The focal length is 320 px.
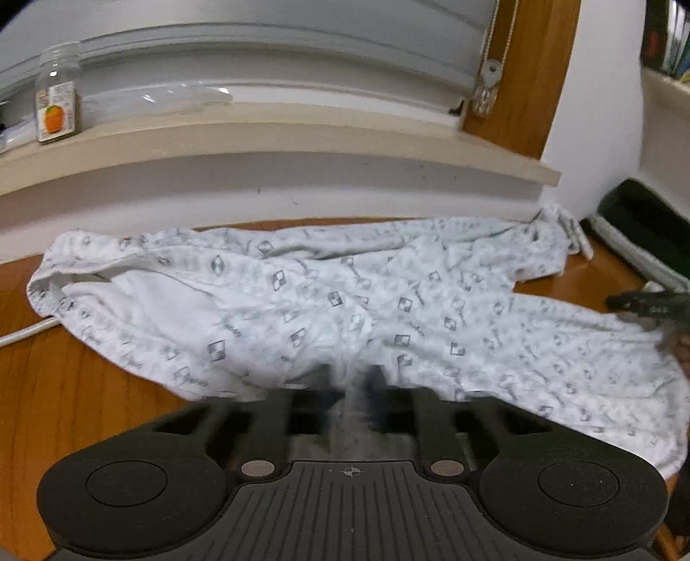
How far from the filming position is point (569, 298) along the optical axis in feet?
1.066

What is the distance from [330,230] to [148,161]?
18.3 centimetres

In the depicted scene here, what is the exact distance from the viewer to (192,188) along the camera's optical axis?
26.4 centimetres

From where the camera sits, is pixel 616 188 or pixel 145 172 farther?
pixel 616 188

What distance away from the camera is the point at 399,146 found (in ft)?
0.915

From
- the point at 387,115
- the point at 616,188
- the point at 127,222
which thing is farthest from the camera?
the point at 616,188

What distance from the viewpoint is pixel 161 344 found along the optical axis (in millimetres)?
161

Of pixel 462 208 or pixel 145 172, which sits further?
pixel 462 208

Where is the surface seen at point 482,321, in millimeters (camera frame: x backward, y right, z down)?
(-239, 102, 22)

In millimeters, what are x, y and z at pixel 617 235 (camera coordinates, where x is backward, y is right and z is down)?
(-513, 568, -123)

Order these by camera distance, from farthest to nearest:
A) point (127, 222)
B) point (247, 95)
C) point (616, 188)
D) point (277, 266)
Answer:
point (616, 188) → point (247, 95) → point (127, 222) → point (277, 266)

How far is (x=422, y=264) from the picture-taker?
27.2 cm

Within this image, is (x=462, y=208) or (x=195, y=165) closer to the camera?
(x=195, y=165)

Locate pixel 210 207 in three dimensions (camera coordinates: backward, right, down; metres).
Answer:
(-0.283, -0.136, -0.082)

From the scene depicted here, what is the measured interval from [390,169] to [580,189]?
462 mm

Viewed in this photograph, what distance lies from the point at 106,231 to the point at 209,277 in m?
0.158

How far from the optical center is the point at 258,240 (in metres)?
0.243

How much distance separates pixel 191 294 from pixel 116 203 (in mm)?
154

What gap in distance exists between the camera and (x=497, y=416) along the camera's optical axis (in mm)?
76

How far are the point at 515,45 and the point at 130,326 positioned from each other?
1.726 feet

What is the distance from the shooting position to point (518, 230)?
39.9cm

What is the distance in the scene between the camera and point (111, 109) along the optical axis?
20.4 centimetres

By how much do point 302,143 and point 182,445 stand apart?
0.783ft
